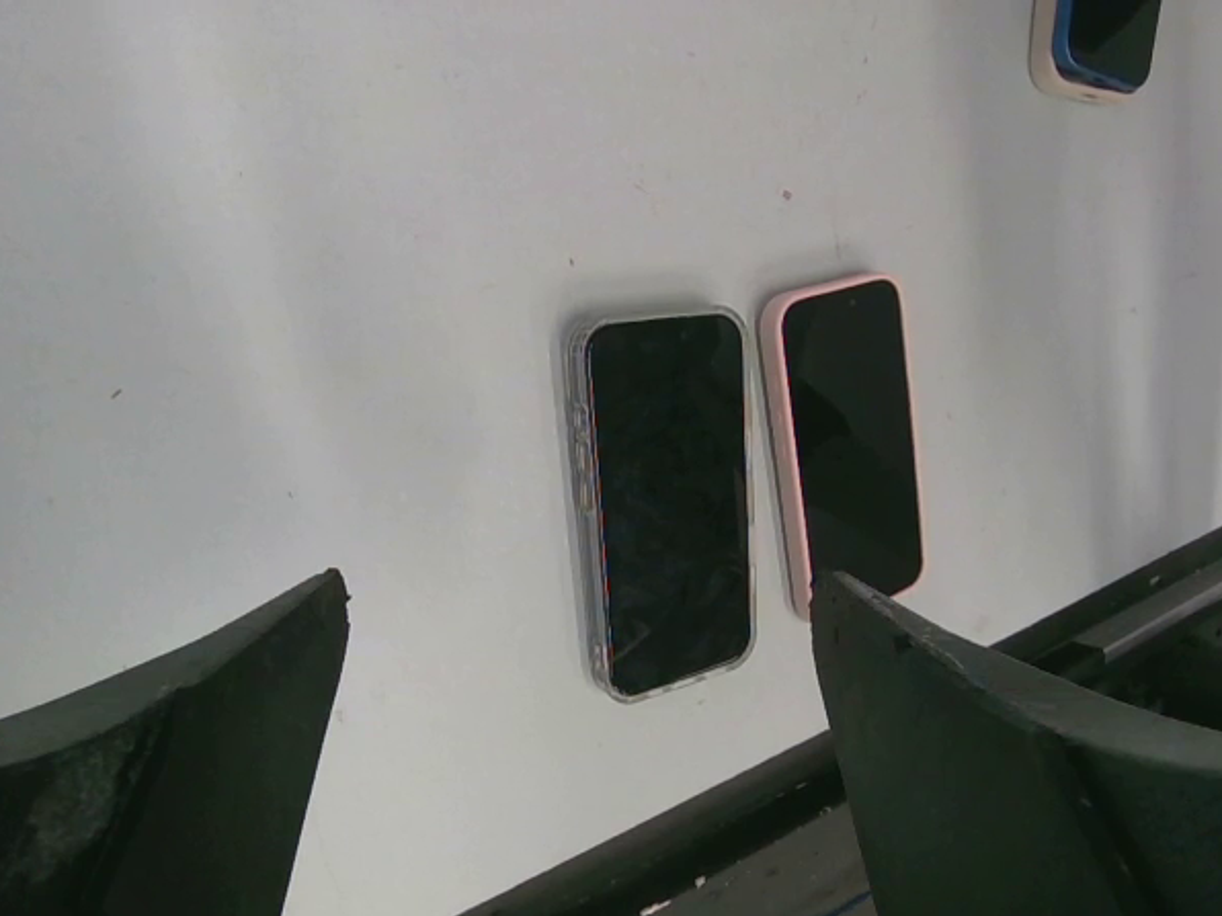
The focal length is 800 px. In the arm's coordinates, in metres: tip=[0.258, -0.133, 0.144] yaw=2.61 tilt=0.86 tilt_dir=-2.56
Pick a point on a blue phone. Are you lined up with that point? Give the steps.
Blue phone: pixel (1104, 39)
Going straight down, the gripper lands at: (394, 505)
Error right in the picture ≈ 0.350 m
Error up in the picture ≈ 0.206 m
Picture right, in the arm's axes = (cos(yaw), sin(yaw)) = (cos(2.61), sin(2.61)) = (-0.862, 0.507)
Picture up, in the arm's axes = (-sin(yaw), cos(yaw)) = (-0.507, -0.862)
Move = error right × picture right + error up × picture up = 0.350 × (-0.862, 0.507) + 0.206 × (-0.507, -0.862) = (-0.406, 0.000) m
New position = tip + move = (0.258, -0.133) + (-0.406, 0.000) = (-0.148, -0.133) m
Length of the move = √((-0.406)² + 0.000²) = 0.406 m
Lined up (within 0.02 m)? 0.406 ≥ 0.02, so no
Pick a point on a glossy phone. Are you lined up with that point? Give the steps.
Glossy phone: pixel (657, 384)
Going straight down, the gripper lands at: (394, 505)
Error right in the picture ≈ 0.099 m
Error up in the picture ≈ 0.039 m
Picture right, in the arm's axes = (cos(yaw), sin(yaw)) = (cos(2.61), sin(2.61)) = (-0.862, 0.507)
Picture up, in the arm's axes = (-sin(yaw), cos(yaw)) = (-0.507, -0.862)
Move = error right × picture right + error up × picture up = 0.099 × (-0.862, 0.507) + 0.039 × (-0.507, -0.862) = (-0.105, 0.017) m
New position = tip + move = (0.258, -0.133) + (-0.105, 0.017) = (0.153, -0.116) m
Length of the move = √((-0.105)² + 0.017²) = 0.106 m
Lined up (within 0.02 m)? 0.106 ≥ 0.02, so no
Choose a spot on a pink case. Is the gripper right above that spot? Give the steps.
Pink case: pixel (771, 318)
Going straight down, the gripper lands at: (394, 505)
Error right in the picture ≈ 0.154 m
Error up in the picture ≈ 0.066 m
Picture right, in the arm's axes = (cos(yaw), sin(yaw)) = (cos(2.61), sin(2.61)) = (-0.862, 0.507)
Picture up, in the arm's axes = (-sin(yaw), cos(yaw)) = (-0.507, -0.862)
Move = error right × picture right + error up × picture up = 0.154 × (-0.862, 0.507) + 0.066 × (-0.507, -0.862) = (-0.166, 0.021) m
New position = tip + move = (0.258, -0.133) + (-0.166, 0.021) = (0.092, -0.112) m
Length of the move = √((-0.166)² + 0.021²) = 0.167 m
Lined up (within 0.02 m)? 0.167 ≥ 0.02, so no
